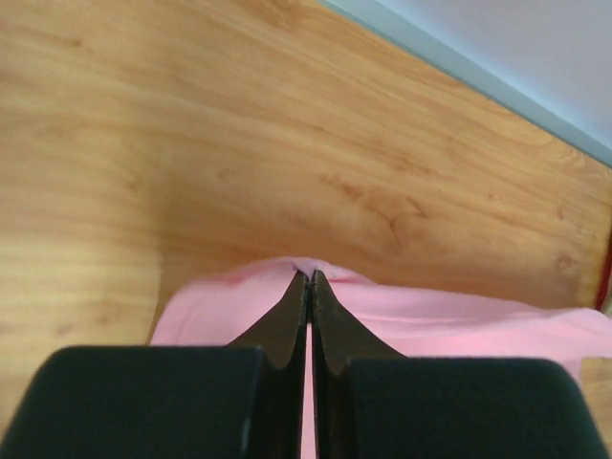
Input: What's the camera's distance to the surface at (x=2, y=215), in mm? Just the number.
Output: 209
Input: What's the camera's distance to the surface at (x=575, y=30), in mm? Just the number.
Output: 305
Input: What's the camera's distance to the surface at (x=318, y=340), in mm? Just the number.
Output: 83
